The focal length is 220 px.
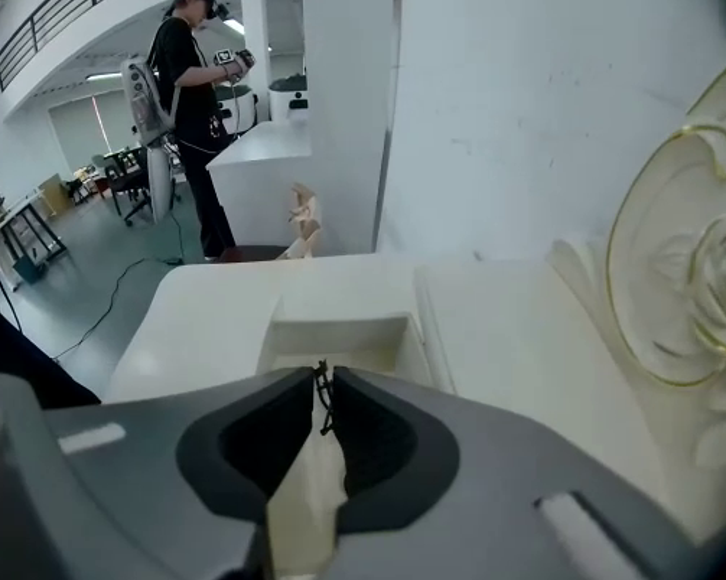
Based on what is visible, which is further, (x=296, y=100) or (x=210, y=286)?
(x=296, y=100)

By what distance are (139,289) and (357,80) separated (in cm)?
183.2

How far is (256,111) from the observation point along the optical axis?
1612mm

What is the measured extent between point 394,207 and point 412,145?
0.735 ft

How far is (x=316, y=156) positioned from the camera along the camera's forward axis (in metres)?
0.65

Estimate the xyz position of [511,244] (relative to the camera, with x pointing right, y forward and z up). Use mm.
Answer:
(204, 272, 57)

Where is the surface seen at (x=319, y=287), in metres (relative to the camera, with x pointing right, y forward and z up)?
(-0.053, 0.264, 0.002)

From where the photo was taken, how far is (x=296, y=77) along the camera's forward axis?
1322mm

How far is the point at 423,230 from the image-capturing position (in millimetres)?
531

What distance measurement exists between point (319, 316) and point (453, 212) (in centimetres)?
32.6

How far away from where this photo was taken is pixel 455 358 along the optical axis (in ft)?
0.40

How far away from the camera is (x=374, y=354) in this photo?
0.613ft

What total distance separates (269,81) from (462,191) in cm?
262.4

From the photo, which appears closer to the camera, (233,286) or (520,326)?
(520,326)

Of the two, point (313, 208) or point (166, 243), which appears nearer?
point (313, 208)

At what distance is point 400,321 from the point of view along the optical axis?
175 millimetres

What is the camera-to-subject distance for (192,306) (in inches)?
8.76

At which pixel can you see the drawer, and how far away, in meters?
(341, 325), 0.164 meters
